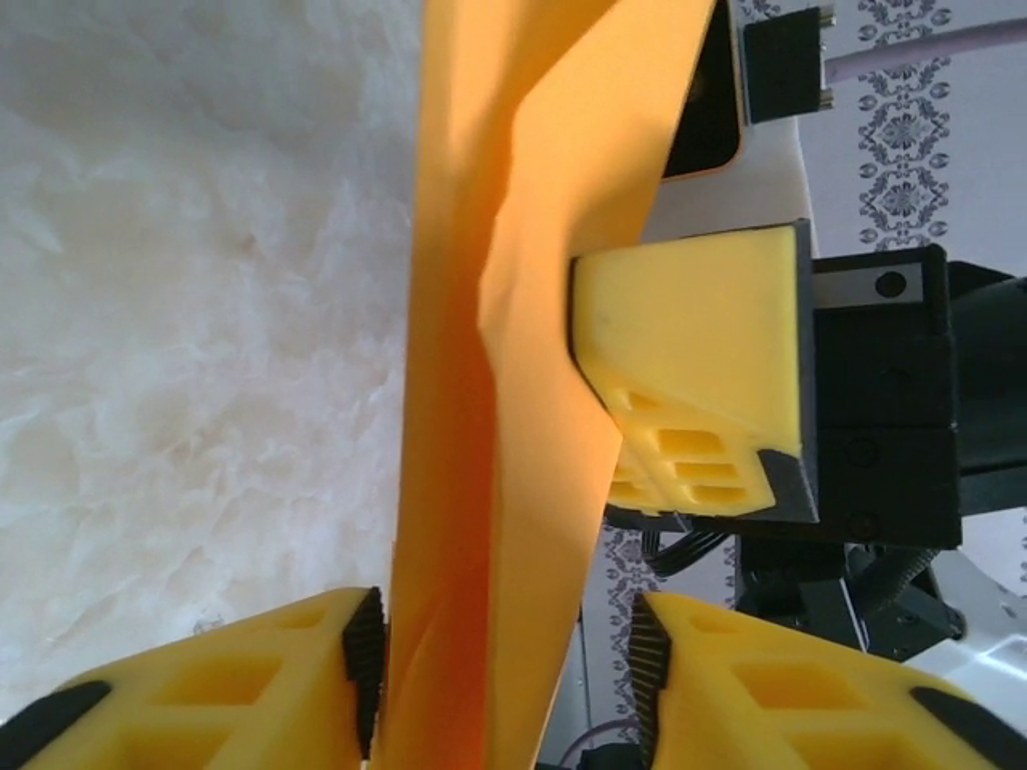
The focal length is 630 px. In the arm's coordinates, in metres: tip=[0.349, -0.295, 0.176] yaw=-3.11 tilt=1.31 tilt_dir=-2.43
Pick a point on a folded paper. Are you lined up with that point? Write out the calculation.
Folded paper: at (514, 321)
Spot straight below the gripper: (508, 620)
Gap right in the picture ≈ -0.029 m
Gap up in the picture ≈ 0.037 m
Picture right, in the arm's axes = (cos(yaw), sin(yaw)) = (cos(-3.11), sin(-3.11)) = (-1.000, -0.032)
Picture up, in the arm's axes = (-sin(yaw), cos(yaw)) = (0.032, -1.000)
Move = gap right × picture right + gap up × picture up = -0.029 × (-1.000, -0.032) + 0.037 × (0.032, -1.000) = (0.030, -0.036) m
Goal = tip + move = (0.349, -0.295) + (0.030, -0.036) = (0.379, -0.331) m
Distance to move = √(0.030² + (-0.036)²) = 0.047 m
Lined up (within 0.02 m)? 0.047 ≥ 0.02, so no
